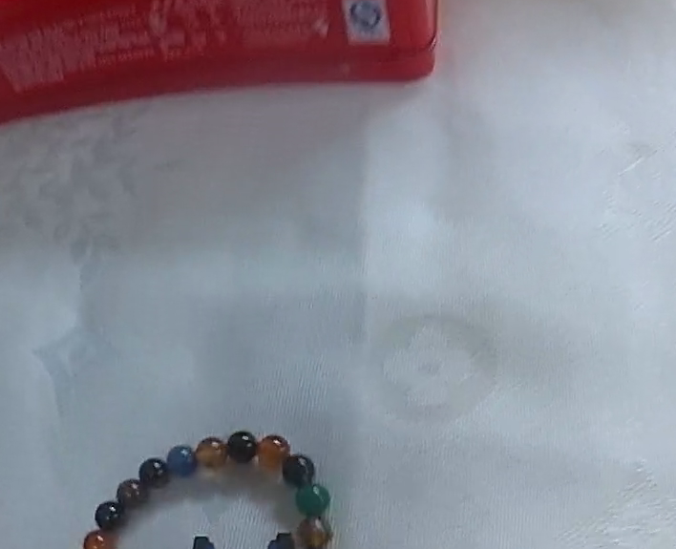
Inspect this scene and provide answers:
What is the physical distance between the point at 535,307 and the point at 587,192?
50 mm

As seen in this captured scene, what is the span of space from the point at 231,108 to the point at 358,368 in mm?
129

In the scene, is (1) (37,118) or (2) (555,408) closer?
(2) (555,408)

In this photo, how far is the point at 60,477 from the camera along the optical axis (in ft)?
0.464

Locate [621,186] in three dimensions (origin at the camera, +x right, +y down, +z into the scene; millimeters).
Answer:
(93, -33, 176)

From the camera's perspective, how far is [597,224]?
0.167 metres

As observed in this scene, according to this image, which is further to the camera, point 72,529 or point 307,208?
point 307,208

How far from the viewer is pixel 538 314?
152 mm

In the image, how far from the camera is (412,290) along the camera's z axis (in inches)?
6.37

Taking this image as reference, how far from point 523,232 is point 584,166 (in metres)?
0.039

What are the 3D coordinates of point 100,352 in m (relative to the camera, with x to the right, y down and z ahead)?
(-0.071, 0.022, 0.165)

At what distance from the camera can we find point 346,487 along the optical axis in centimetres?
13.1

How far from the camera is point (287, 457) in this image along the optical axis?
0.438ft

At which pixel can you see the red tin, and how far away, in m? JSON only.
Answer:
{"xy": [198, 31], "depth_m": 0.214}

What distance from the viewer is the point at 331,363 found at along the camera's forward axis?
152mm

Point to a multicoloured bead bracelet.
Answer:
(226,454)

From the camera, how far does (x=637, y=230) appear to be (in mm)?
164

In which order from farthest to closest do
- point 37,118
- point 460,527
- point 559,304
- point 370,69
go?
point 37,118
point 370,69
point 559,304
point 460,527
